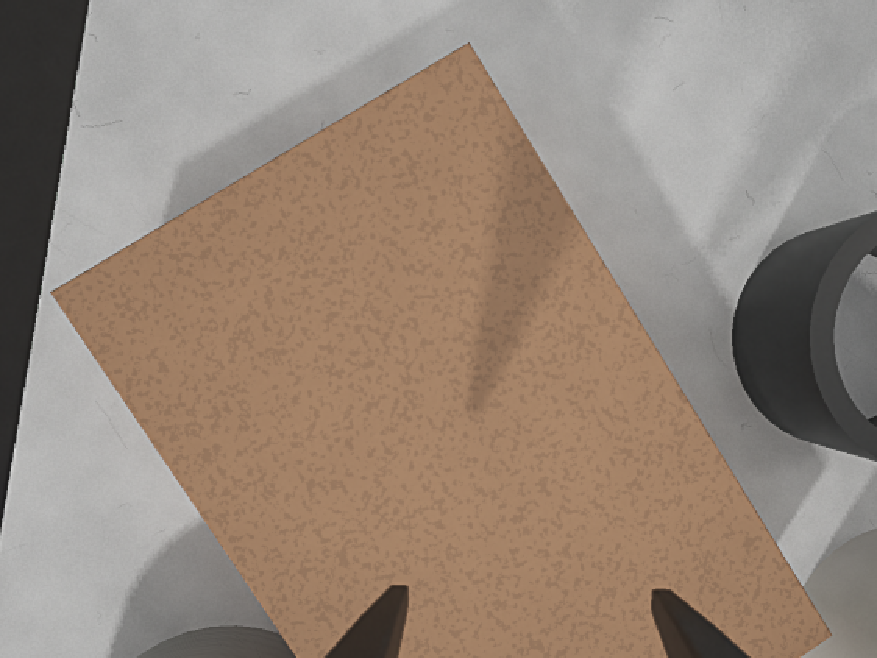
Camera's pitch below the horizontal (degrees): 88
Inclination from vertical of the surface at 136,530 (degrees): 90
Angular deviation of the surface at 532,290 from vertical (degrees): 90
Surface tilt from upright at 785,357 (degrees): 0
